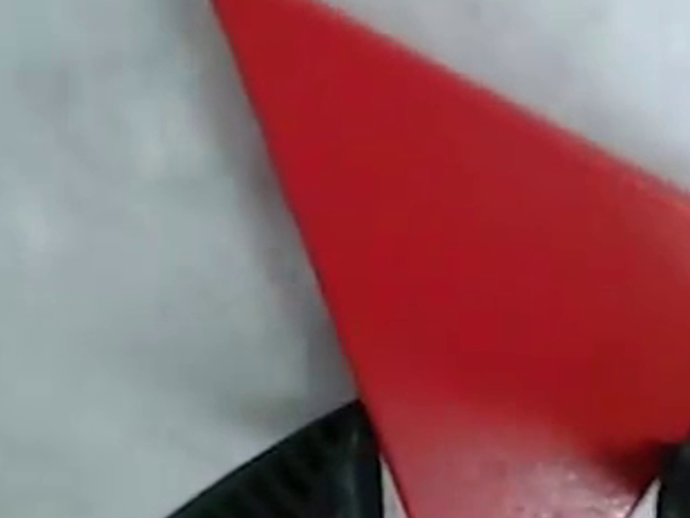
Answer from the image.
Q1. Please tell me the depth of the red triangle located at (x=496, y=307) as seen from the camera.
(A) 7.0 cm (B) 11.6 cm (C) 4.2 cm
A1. (B) 11.6 cm

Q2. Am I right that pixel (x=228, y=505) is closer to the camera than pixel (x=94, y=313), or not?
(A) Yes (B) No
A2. (A) Yes

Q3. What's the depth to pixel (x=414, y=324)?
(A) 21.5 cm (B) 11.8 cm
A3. (B) 11.8 cm

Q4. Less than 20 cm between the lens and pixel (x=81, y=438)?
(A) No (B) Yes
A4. (B) Yes

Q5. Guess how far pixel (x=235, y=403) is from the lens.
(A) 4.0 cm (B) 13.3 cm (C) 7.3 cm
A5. (B) 13.3 cm

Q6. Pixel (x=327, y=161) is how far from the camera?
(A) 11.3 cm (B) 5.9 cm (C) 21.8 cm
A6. (A) 11.3 cm

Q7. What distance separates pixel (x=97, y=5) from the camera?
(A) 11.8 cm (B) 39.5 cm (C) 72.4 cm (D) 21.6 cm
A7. (A) 11.8 cm

